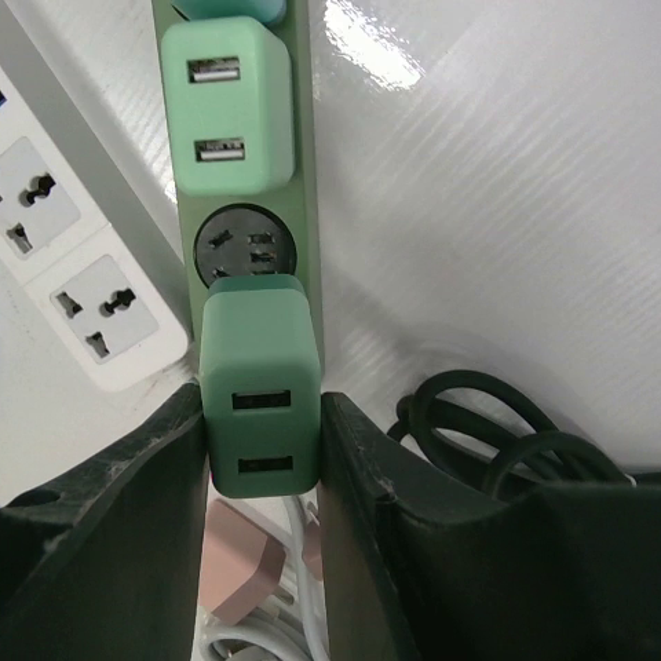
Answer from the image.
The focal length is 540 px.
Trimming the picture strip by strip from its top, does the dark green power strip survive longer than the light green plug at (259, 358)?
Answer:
no
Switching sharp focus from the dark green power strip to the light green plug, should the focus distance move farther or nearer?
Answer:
nearer
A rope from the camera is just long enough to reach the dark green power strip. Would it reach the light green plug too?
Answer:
yes
